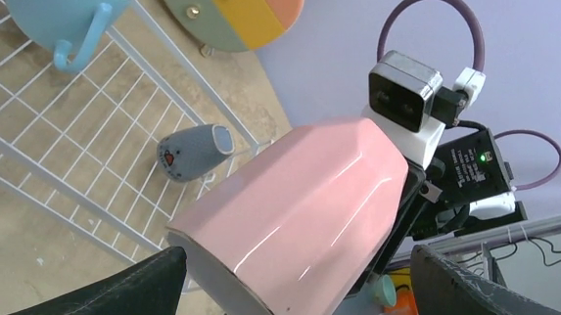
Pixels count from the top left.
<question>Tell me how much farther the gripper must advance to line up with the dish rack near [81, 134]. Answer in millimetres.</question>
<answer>286 mm</answer>
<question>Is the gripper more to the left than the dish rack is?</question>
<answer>nope</answer>
